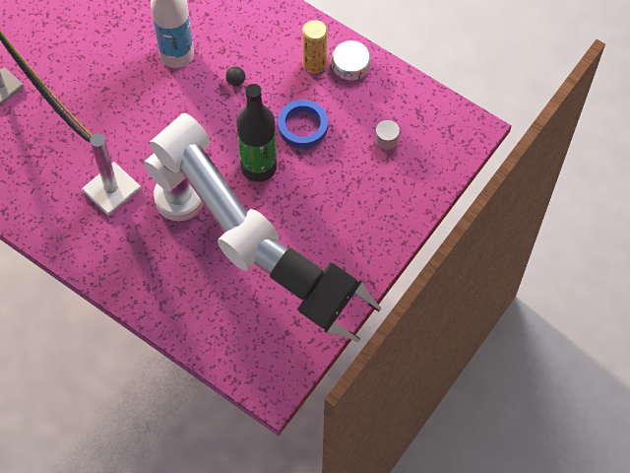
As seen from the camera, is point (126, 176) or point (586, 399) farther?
point (586, 399)

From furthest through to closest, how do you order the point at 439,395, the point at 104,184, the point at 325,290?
1. the point at 439,395
2. the point at 104,184
3. the point at 325,290

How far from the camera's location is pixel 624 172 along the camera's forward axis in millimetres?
3698

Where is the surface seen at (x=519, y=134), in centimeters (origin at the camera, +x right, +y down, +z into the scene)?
(57.1, -28.5, 375.0)

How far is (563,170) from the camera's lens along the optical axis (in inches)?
145.68

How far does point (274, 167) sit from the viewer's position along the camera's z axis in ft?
9.15

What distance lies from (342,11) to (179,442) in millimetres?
1368

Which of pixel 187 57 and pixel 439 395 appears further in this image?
pixel 439 395

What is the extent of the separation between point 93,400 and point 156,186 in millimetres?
860

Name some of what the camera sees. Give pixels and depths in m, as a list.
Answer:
- can (314, 46): 2.824 m
- ball (235, 76): 2.873 m

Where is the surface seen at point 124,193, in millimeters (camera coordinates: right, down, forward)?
(-394, -89, 2778)

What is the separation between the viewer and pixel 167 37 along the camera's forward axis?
2824 millimetres

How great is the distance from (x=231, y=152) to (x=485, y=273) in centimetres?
59.2

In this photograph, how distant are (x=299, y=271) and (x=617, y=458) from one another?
51.32 inches

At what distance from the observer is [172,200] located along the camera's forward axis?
273.0 centimetres

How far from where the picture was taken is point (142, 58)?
9.639 ft

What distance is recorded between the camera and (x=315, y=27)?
2815mm

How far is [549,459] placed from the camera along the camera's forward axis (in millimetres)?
3348
